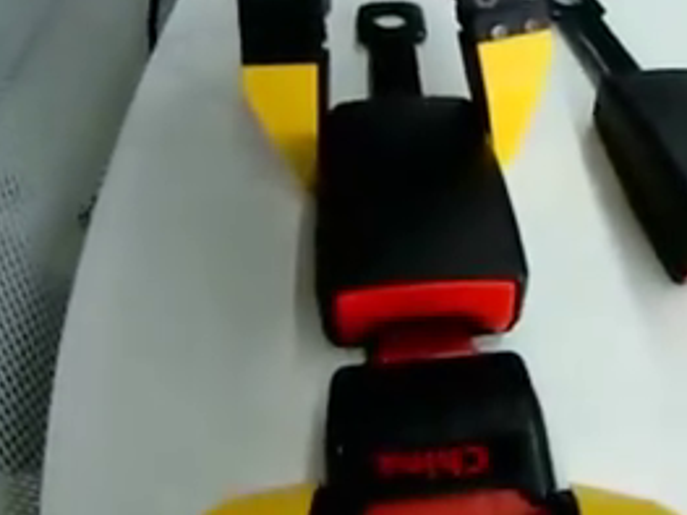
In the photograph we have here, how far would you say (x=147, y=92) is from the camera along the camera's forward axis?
0.220 metres

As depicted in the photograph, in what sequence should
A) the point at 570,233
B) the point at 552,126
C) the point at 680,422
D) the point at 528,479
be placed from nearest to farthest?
1. the point at 528,479
2. the point at 680,422
3. the point at 570,233
4. the point at 552,126

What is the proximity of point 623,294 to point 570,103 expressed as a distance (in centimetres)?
7.9

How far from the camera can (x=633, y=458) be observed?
0.123 metres

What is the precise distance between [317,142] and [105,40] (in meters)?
0.157

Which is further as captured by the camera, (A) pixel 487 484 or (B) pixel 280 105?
(B) pixel 280 105

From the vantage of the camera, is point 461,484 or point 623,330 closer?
point 461,484

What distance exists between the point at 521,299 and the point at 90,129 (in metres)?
0.197

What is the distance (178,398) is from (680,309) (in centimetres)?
14.8

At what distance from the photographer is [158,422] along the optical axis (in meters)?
0.147

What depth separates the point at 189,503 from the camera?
0.440 feet

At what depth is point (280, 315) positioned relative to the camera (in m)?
0.159

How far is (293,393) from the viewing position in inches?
5.77

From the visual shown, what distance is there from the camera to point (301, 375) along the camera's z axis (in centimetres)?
14.9

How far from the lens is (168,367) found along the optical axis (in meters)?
0.155

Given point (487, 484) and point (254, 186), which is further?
point (254, 186)

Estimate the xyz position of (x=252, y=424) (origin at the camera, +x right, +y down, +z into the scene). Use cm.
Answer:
(-2.5, 4.5, 14.3)

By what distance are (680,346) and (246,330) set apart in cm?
12.6

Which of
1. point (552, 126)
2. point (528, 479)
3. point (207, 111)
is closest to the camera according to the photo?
point (528, 479)

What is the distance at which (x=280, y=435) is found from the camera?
14.1cm

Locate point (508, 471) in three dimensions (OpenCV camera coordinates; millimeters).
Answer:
(33, 44, 104)

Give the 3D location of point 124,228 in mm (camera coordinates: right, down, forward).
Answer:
(-77, -10, 183)

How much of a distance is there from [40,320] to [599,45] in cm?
24.0
